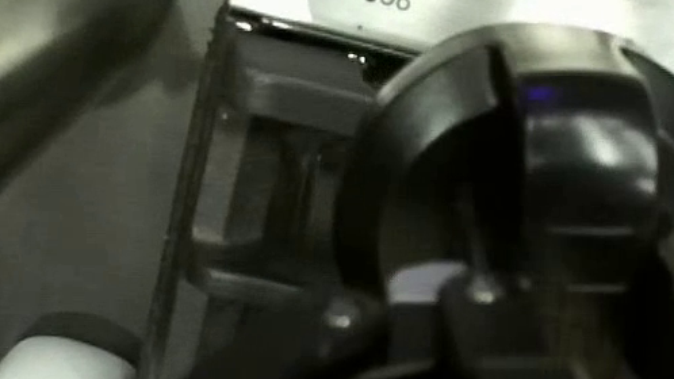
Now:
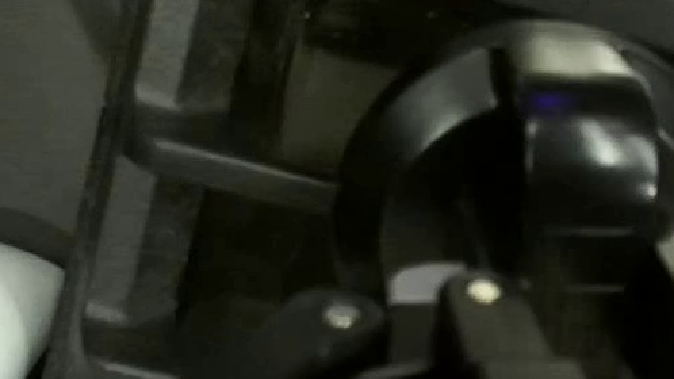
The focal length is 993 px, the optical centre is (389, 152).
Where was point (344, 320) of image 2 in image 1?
on the gripper
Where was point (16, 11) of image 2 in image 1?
[90, 158]
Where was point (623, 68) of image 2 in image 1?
moved
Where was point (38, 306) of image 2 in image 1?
out of view
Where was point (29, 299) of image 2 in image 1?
out of view
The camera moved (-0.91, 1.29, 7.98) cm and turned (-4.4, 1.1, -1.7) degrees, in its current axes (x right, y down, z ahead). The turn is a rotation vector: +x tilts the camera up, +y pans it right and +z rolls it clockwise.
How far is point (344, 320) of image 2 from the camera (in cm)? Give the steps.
Match in image 1: it moves with the camera, so can't triangulate
Estimated depth ≈ 11.8 cm
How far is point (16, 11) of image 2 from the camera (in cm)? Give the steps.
Match in image 1: (90, 158)
Lens distortion: small
Corrected for the turn = (90, 158) rotated by (4.4, -1.1, 1.7) degrees = (69, 72)
Shift in y = 72 - 11 = 61 px
Pixels from centre = 72 - 152 = -80 px
Depth = (focal length · move down - pixels from centre · move ahead) / shift = (993 · 1.29 - (-80) · 7.98) / 61 = (1280.97 - (-638.4)) / 61 = 1919.37 / 61 = 31.5 cm
